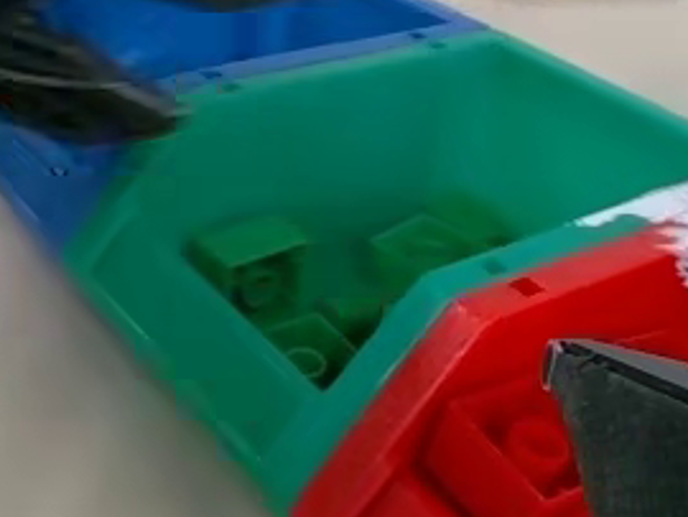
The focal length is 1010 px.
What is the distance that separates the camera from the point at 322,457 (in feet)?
0.789

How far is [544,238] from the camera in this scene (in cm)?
26.6

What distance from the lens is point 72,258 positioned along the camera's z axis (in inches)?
11.94

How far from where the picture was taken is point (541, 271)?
25.2cm

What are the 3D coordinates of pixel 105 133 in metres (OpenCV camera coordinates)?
(-0.065, -0.034, 0.271)

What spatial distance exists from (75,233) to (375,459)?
128 mm

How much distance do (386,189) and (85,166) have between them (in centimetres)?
11.5

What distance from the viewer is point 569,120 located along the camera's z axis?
361 millimetres

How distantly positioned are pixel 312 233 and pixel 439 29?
0.089m

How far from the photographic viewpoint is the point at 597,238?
0.270m

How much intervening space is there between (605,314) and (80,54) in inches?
5.94

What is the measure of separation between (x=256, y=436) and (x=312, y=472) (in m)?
0.020

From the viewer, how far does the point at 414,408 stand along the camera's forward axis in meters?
0.231

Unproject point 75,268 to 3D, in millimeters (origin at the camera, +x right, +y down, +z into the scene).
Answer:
(-82, 3, 302)

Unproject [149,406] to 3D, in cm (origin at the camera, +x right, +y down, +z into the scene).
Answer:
(-6.0, 4.5, 30.3)

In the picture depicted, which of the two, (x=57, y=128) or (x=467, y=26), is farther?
(x=467, y=26)

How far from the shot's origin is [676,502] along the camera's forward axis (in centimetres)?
8.5

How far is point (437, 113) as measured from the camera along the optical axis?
1.231ft

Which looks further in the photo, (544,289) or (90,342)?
(90,342)

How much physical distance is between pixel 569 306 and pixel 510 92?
143mm
